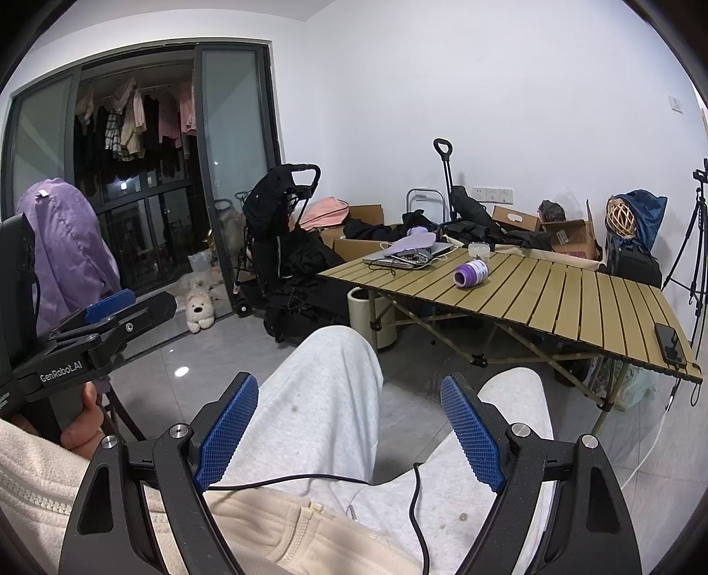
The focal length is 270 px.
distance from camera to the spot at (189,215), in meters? Depth: 2.898 m.
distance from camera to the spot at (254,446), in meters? Depth: 0.269 m.
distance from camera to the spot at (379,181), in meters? Depth: 1.854 m.
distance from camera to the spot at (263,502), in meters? Depth: 0.160 m.
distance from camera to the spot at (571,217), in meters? Depth: 0.958 m.
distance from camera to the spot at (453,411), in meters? Depth: 0.101 m.
